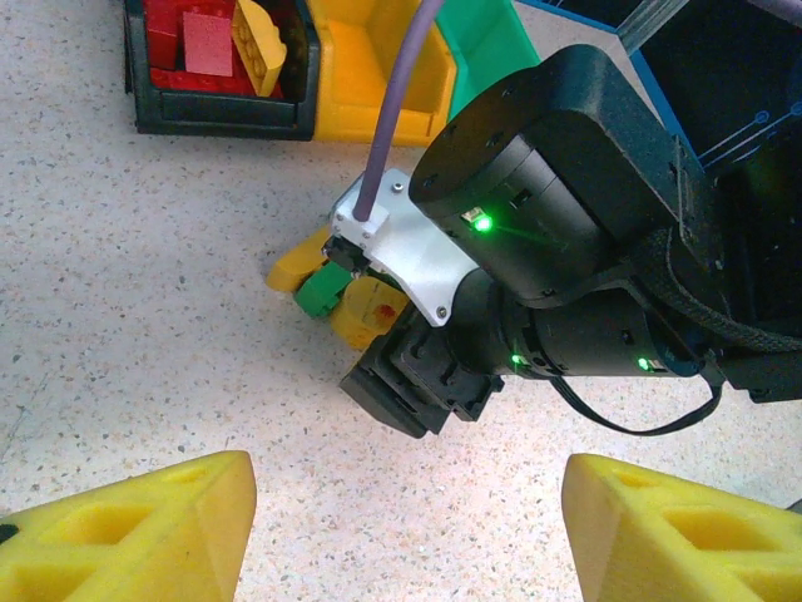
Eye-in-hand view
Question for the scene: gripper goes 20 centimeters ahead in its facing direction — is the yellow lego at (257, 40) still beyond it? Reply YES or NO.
YES
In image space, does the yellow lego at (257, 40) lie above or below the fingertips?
The yellow lego at (257, 40) appears above the fingertips in the image.
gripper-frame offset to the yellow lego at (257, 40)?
In the end effector's own frame, reaching the yellow lego at (257, 40) takes a move of 10.9 centimeters to the left, 8.1 centimeters up and 32.1 centimeters forward.
